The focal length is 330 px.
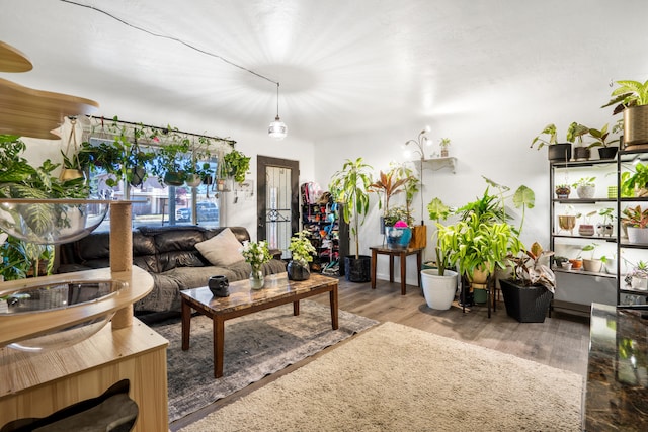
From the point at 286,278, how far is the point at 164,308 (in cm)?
117

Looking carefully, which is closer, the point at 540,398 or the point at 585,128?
the point at 540,398

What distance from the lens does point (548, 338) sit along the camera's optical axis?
2.86m

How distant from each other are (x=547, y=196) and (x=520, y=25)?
2230 millimetres

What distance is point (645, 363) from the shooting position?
2.73ft

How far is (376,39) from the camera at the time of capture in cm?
234

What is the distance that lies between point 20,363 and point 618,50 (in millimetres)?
3822

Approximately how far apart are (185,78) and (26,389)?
116 inches

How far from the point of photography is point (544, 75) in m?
2.96

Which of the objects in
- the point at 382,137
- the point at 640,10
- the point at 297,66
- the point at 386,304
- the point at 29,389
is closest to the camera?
the point at 29,389

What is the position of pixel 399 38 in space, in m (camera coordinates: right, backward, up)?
(0.54, -2.32, 1.26)

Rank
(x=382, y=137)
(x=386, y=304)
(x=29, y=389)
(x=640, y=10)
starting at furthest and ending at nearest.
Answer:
(x=382, y=137) > (x=386, y=304) > (x=640, y=10) > (x=29, y=389)

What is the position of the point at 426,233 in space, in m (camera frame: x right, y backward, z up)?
(1.47, -4.68, -0.25)

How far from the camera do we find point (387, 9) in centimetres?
198

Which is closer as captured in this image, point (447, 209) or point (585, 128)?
point (585, 128)

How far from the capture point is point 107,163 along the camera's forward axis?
11.6 feet

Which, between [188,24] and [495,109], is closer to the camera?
[188,24]

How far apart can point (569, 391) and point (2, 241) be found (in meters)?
4.05

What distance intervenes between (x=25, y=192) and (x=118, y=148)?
245cm

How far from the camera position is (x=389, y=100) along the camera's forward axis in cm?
375

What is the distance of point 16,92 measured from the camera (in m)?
0.66

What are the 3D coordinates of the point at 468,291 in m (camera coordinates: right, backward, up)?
(1.67, -3.77, -0.88)

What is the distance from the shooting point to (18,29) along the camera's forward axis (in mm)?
2223
